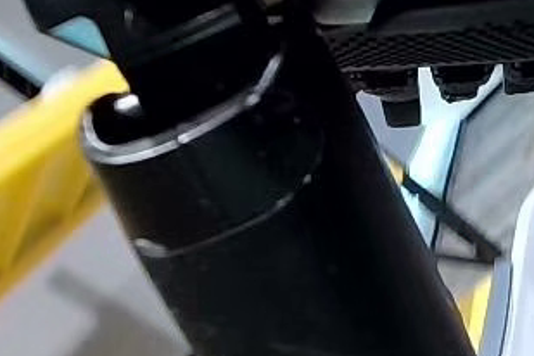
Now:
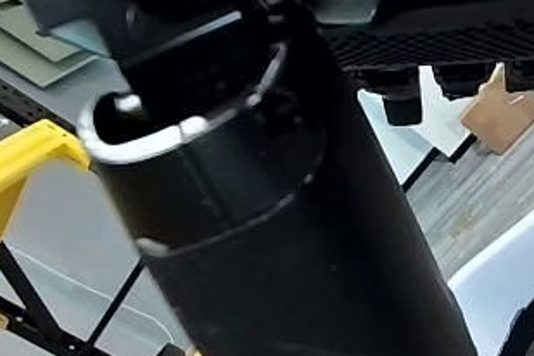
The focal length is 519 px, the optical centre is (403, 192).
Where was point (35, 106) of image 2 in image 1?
hidden
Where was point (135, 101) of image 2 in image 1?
on the gripper
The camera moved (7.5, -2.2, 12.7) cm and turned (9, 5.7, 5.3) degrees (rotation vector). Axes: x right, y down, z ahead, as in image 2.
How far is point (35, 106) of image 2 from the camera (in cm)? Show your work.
Same point in image 1: hidden, so can't triangulate
Estimated depth ≈ 76.6 cm
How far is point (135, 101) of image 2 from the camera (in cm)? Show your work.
Same point in image 1: it moves with the camera, so can't triangulate
Estimated depth ≈ 6.5 cm
